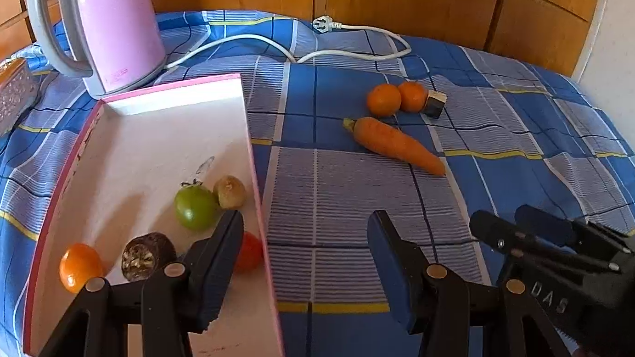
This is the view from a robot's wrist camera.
Pretend the robot grabs the red fruit located at (249,250) and brings it to the pink kettle. Does the gripper carry it left or right in the frame?
=> left
Against the red fruit located at (249,250) as a reference, what is the depth of the pink-rimmed white tray located at (168,142) relative to the camera? Answer farther or closer.
=> farther
From the camera's view, does the carrot sit to the right or to the left of the green fruit located at (194,208)?
=> right
Is the brown kiwi too wide to fit in the gripper, which opens to 10 millimetres? Reply YES or NO.
=> YES
